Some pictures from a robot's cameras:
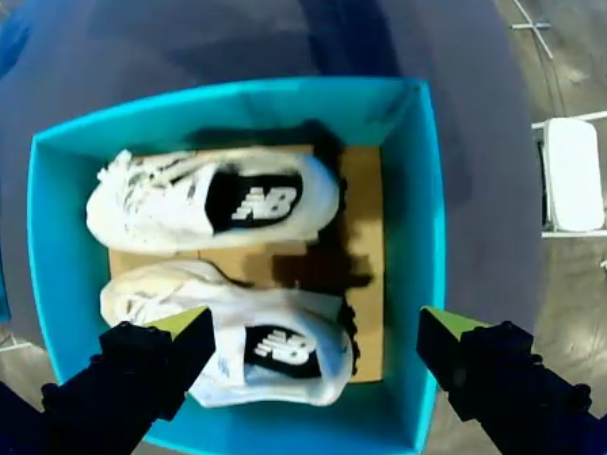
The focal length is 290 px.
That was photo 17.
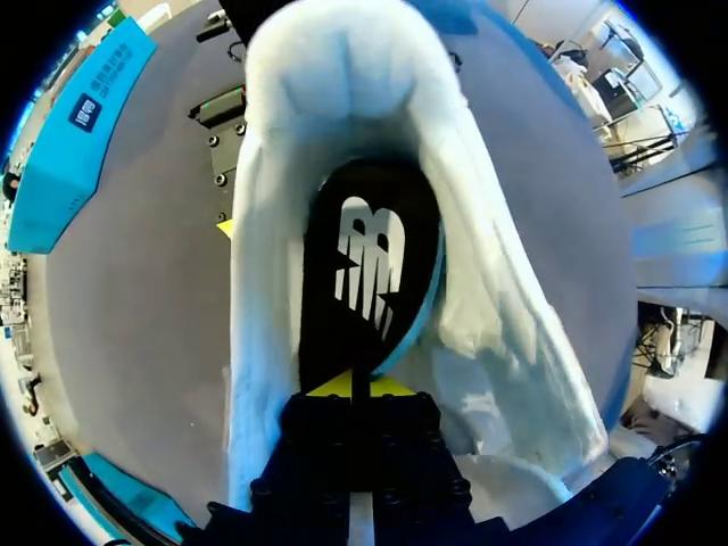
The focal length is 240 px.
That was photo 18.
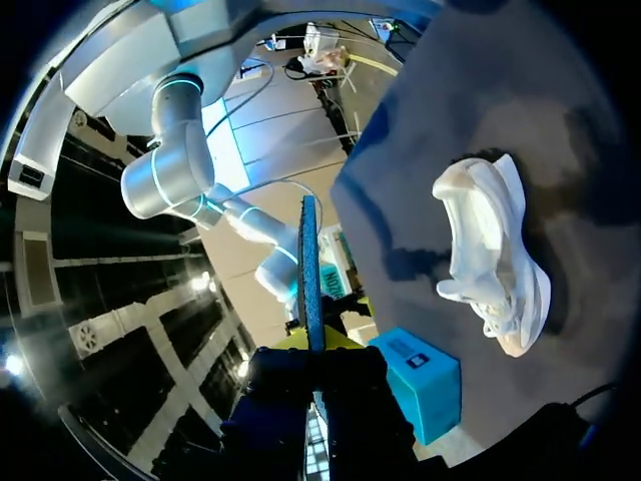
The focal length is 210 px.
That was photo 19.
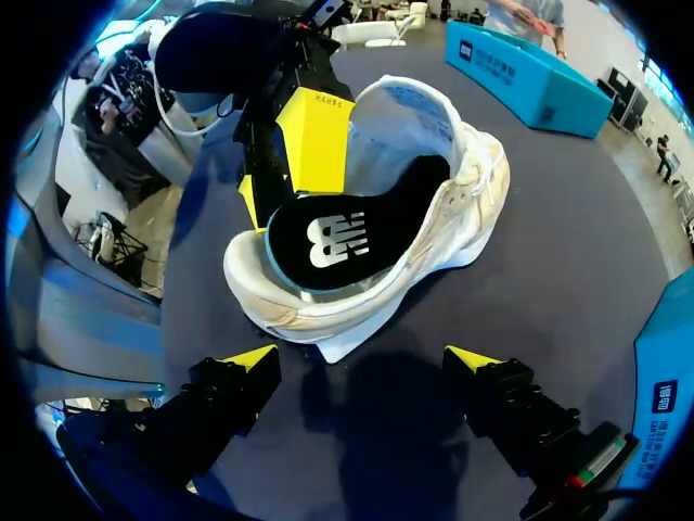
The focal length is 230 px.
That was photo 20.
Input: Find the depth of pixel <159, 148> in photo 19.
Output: Pixel <159, 148> in photo 19 lies at roughly 26.1cm from the camera.
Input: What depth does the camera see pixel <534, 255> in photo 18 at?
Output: The distance from the camera to pixel <534, 255> in photo 18 comes out to 14.3cm.
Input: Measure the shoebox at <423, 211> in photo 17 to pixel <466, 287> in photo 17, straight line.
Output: The distance separating the shoebox at <423, 211> in photo 17 and pixel <466, 287> in photo 17 is roughly 19.1cm.
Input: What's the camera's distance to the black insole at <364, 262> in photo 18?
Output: The camera is separated from the black insole at <364, 262> in photo 18 by 9.9cm.
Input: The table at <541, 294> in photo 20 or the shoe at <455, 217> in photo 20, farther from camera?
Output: Measured from the camera, the farther of the table at <541, 294> in photo 20 and the shoe at <455, 217> in photo 20 is the table.
